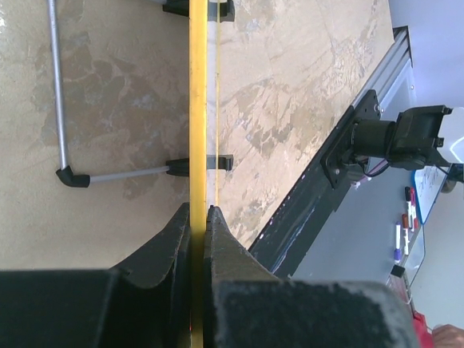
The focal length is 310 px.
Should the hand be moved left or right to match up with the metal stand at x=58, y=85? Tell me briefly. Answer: Hmm, left.
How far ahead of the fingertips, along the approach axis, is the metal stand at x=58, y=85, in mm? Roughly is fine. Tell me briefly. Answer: Something like 114 mm.
